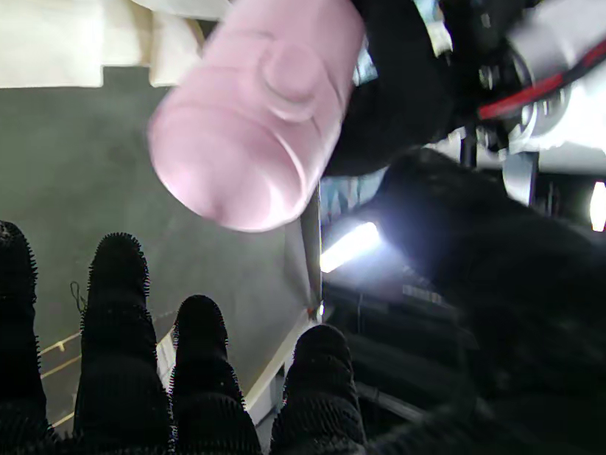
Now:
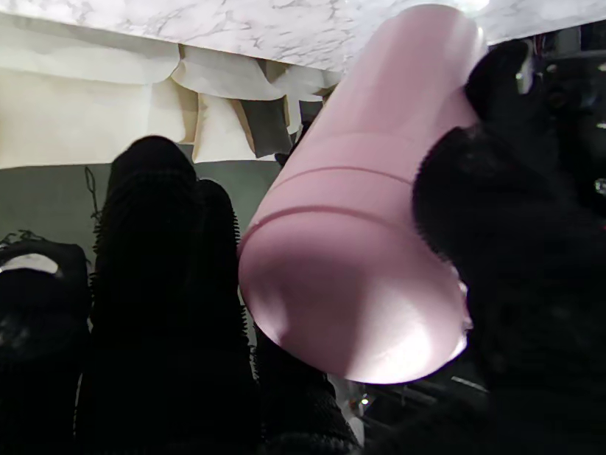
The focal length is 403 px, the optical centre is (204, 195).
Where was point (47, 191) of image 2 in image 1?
[0, 115]
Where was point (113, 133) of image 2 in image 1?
[65, 55]
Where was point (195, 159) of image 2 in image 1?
[153, 82]
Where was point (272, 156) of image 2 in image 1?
hidden
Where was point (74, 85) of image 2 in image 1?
[18, 2]
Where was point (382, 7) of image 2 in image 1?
out of view
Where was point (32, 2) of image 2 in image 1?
out of view
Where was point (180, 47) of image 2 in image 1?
out of view
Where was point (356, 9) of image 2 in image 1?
out of view
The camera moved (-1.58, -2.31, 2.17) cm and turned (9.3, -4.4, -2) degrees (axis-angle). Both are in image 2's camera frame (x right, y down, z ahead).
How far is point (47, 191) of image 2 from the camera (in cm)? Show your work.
In image 1: (0, 115)
Lens distortion: small
Corrected for the turn = (0, 115) rotated by (-9.3, 4.4, 2) degrees = (43, 177)
Parallax in y = 177 - 191 = -14 px
Pixels from centre = 177 - 195 = -18 px
Depth = (focal length · move down - pixels from centre · move ahead) / parallax = (403 · (-2.31) - (-18) · 2.17) / (-14) = (-930.93 - (-39.06)) / (-14) = -891.87 / (-14) = 63.7 cm
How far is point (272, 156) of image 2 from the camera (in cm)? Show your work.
In image 1: hidden, so can't triangulate
Depth by eye ≈ 110.4 cm
